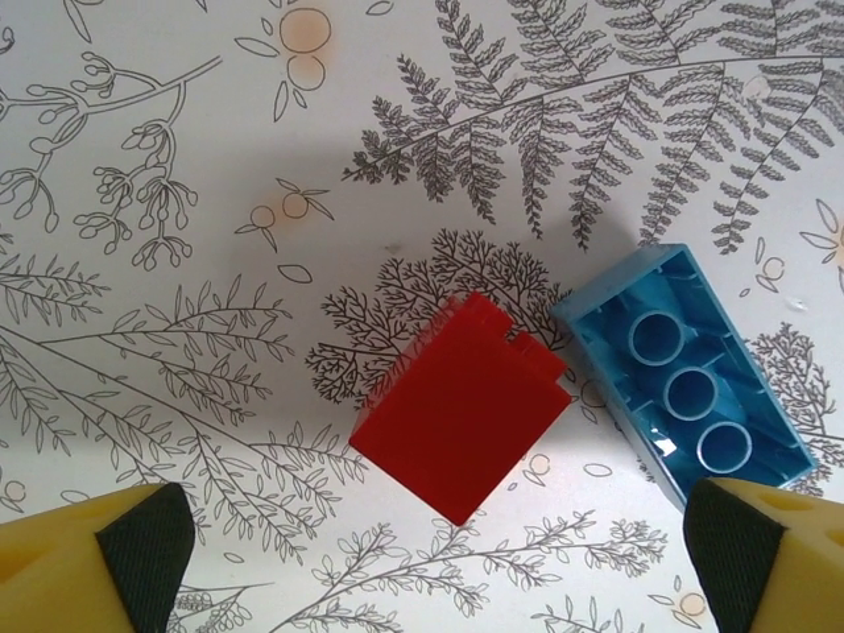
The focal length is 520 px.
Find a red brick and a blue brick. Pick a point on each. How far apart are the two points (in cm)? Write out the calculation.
Red brick: at (462, 409), depth ≈ 10.8 cm
Blue brick: at (679, 396), depth ≈ 12.6 cm
Gap across the image ≈ 5.5 cm
Depth gap = 12.6 - 10.8 = 1.8 cm
Distance = √(gap across the image² + depth gap²) = √(5.5² + 1.8²) = 5.8 cm
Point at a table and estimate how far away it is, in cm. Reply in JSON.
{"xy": [198, 198], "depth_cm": 13.3}
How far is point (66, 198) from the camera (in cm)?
13.3
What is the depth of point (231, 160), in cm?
13.2
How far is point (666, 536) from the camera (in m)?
0.147
